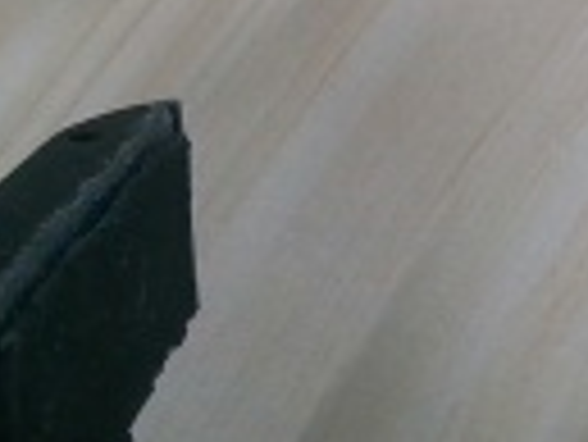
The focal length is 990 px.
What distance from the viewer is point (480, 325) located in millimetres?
135

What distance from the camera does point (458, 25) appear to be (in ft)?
0.500

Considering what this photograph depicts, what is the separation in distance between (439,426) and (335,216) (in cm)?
3.3

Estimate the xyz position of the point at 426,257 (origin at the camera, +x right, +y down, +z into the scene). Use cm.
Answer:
(1.9, 0.5, 14.0)

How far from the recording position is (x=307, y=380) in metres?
0.137

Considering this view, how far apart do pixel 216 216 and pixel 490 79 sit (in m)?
0.045

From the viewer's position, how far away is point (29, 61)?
0.532 feet

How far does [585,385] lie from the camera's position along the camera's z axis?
130 millimetres

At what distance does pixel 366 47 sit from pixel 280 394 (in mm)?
54

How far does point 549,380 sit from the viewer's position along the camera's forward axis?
13.1cm

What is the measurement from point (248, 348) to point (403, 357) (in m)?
0.021

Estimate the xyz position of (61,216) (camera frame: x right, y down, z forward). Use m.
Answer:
(-0.017, -0.001, 0.078)

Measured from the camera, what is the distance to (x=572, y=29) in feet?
0.489

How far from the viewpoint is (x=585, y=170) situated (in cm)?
14.0

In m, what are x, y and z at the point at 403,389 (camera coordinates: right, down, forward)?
(0.015, 0.022, 0.134)

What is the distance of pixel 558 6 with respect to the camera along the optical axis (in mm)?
151
